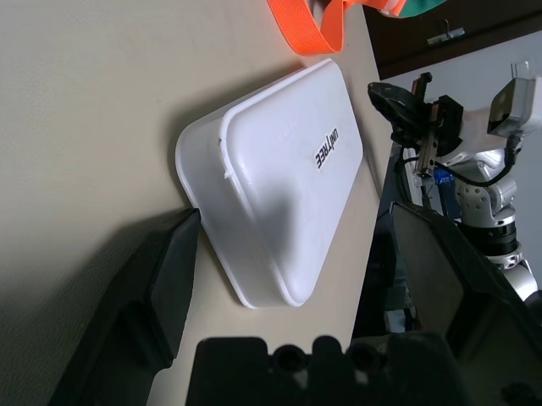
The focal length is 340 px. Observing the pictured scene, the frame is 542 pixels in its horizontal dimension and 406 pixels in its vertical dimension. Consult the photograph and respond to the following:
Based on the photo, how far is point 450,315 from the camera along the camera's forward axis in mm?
81

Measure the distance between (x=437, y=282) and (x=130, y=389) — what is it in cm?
8.4

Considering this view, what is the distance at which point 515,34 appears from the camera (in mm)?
1916

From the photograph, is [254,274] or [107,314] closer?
[107,314]

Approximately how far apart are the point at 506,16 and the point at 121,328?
252.7 cm

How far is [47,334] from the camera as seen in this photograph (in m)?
0.09

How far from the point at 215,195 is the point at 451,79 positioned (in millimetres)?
2427

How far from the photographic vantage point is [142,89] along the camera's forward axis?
132 millimetres

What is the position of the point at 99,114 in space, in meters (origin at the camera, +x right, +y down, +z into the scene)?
(-0.059, -0.031, 0.114)

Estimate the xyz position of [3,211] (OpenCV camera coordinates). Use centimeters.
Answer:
(-6.9, 0.2, 8.6)

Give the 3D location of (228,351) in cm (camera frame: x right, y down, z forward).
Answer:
(-0.8, 2.8, 6.3)

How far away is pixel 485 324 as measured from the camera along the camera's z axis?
7.5 cm

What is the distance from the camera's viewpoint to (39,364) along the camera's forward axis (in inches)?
3.54

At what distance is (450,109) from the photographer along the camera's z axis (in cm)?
40.6

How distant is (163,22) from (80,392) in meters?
0.14

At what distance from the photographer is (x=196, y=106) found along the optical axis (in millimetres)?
161

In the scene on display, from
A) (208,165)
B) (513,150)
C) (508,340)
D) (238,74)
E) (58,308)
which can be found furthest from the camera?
(513,150)

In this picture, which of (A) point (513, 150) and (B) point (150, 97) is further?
(A) point (513, 150)

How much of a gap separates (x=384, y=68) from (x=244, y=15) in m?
2.29

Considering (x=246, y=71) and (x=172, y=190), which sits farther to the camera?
(x=246, y=71)

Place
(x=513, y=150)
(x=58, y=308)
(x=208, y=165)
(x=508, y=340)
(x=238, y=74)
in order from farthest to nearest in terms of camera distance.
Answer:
(x=513, y=150)
(x=238, y=74)
(x=208, y=165)
(x=58, y=308)
(x=508, y=340)

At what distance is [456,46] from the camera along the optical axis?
80.13 inches
